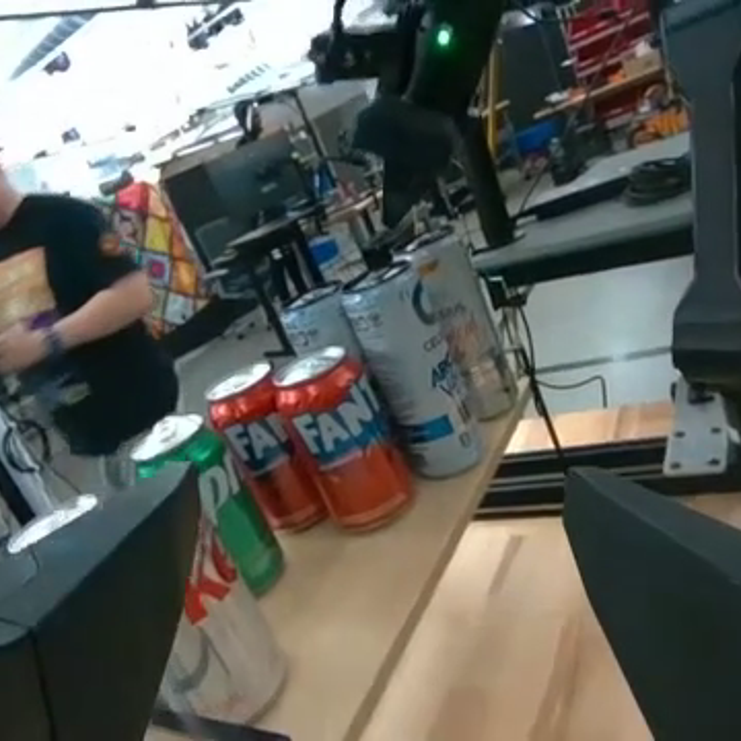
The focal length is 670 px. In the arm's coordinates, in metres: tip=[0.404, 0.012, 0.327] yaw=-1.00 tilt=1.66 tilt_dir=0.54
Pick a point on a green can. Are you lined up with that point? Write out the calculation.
Green can: pixel (182, 441)
Going straight down, the gripper lands: below the image
Offset right in the image ≈ -0.131 m
Offset up in the image ≈ 0.301 m
Image right, in the arm's axes = (cos(yaw), sin(yaw)) = (cos(-1.00), sin(-1.00)) = (0.540, -0.841)
Image up, in the arm's axes = (-sin(yaw), cos(yaw)) = (0.841, 0.540)
Move = offset right × image right + offset up × image up = -0.131 × (0.540, -0.841) + 0.301 × (0.841, 0.540) = (0.182, 0.273) m
New position = tip + move = (0.404, 0.012) + (0.182, 0.273) = (0.586, 0.285) m
Distance to move = √(0.182² + 0.273²) = 0.328 m
Lined up (within 0.02 m)? 0.328 ≥ 0.02, so no
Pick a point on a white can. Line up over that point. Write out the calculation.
White can: pixel (437, 256)
Going straight down, the gripper lands: below the image
Offset right in the image ≈ 0.071 m
Offset up in the image ≈ 0.403 m
Image right, in the arm's axes = (cos(yaw), sin(yaw)) = (cos(-1.00), sin(-1.00)) = (0.540, -0.841)
Image up, in the arm's axes = (-sin(yaw), cos(yaw)) = (0.841, 0.540)
Move = offset right × image right + offset up × image up = 0.071 × (0.540, -0.841) + 0.403 × (0.841, 0.540) = (0.377, 0.158) m
New position = tip + move = (0.404, 0.012) + (0.377, 0.158) = (0.781, 0.170) m
Distance to move = √(0.377² + 0.158²) = 0.409 m
Already lined up (within 0.02 m)? 0.409 ≥ 0.02, so no
